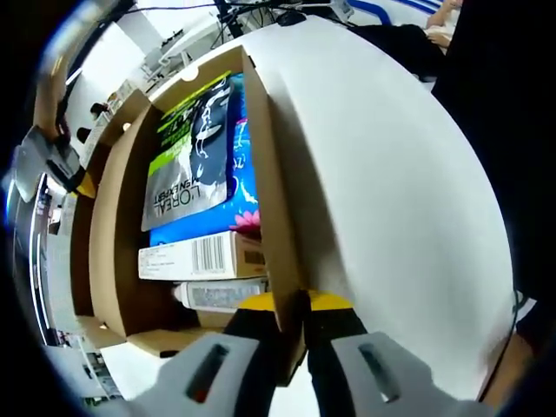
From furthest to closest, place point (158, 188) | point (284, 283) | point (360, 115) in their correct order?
point (360, 115) > point (158, 188) > point (284, 283)

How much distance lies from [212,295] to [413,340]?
18.9 centimetres

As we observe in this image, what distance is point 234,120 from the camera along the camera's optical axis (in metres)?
0.139

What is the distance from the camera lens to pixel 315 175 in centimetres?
17.6

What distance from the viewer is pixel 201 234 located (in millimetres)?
126

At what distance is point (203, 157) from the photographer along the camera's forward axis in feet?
0.431

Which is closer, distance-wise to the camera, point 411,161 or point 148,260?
point 148,260

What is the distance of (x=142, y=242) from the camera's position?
0.473ft

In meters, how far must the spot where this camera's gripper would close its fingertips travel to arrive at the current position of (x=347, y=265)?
0.057

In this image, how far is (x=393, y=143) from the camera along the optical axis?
16.4 cm

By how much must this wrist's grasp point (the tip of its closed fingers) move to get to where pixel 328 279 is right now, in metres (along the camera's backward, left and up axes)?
(-0.022, -0.037, -0.008)

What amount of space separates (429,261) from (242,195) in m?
0.166

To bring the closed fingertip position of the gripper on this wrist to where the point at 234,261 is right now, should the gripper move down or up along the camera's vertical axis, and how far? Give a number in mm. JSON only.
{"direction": "up", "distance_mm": 21}

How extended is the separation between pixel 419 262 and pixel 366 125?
0.503ft

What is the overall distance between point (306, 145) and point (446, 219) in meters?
0.166

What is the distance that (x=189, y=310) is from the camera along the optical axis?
168 mm

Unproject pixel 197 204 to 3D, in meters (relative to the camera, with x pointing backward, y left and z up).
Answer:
(-0.125, 0.067, 0.005)

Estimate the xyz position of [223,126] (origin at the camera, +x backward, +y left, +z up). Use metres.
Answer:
(-0.133, 0.053, 0.069)

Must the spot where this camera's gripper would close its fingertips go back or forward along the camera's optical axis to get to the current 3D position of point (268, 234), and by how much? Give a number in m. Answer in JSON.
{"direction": "back", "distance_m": 0.032}

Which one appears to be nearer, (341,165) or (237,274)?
(237,274)

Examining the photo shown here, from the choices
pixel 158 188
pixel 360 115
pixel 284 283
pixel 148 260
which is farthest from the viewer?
pixel 360 115

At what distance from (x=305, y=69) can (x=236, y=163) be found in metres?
0.238

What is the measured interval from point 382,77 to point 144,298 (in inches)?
16.26

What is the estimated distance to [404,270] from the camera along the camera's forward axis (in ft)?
0.425

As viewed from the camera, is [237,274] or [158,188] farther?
[158,188]

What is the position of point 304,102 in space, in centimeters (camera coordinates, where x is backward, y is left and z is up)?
(-21.0, -2.1, 14.1)

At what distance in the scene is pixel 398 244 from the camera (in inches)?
5.42
